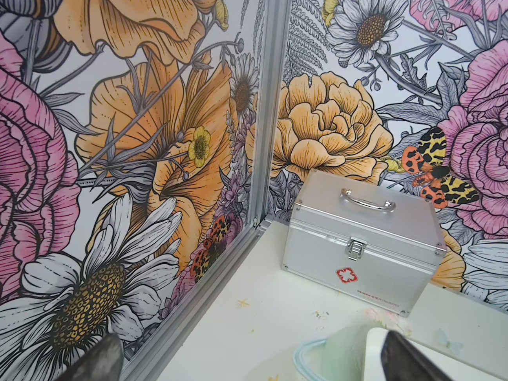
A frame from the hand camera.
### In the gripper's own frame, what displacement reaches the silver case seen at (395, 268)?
right 24.2 cm / down 21.7 cm / forward 29.4 cm

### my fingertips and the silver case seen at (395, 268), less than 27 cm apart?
nope

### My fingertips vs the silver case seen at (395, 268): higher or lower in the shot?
lower

